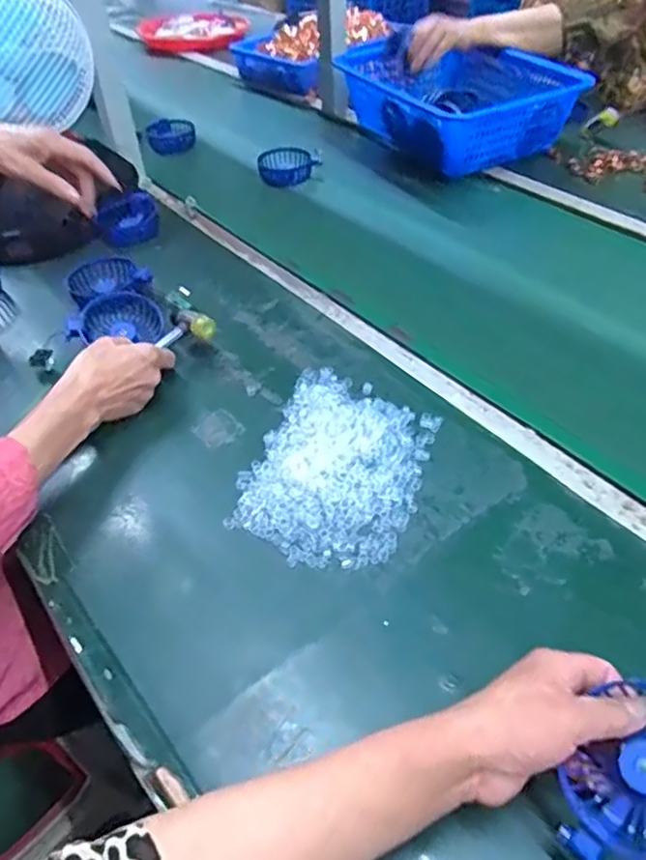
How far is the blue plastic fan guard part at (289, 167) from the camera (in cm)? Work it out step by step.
Edge pixels: (257, 167), (321, 163)
Actual size ≈ 10.6 cm
Size in the image = sqrt((321 - 257)^2 + (167 - 163)^2) = 64 px
Focal length ≈ 660 px
Distance = focal length * actual size / size in the image = 660 * 10.6 / 64 = 109.3 cm
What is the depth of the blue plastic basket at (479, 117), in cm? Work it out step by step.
Edge pixels: (333, 64), (595, 81)
Actual size ≈ 44.9 cm
Size in the image = sqrt((595 - 333)^2 + (81 - 64)^2) = 263 px
Distance = focal length * actual size / size in the image = 660 * 44.9 / 263 = 112.7 cm
